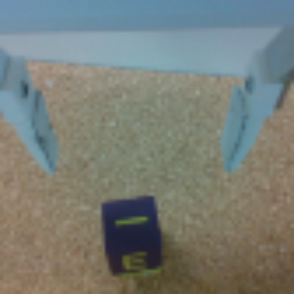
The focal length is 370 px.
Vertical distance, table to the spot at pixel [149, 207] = 73 millimetres.
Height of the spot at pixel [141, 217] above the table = 73 millimetres.
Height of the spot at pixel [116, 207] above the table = 73 millimetres.
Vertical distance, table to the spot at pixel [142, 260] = 54 millimetres.
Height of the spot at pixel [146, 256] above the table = 58 millimetres.
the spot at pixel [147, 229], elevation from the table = 71 millimetres.
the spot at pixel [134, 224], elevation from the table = 72 millimetres.
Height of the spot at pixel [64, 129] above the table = 0 millimetres.
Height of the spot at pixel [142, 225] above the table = 72 millimetres.
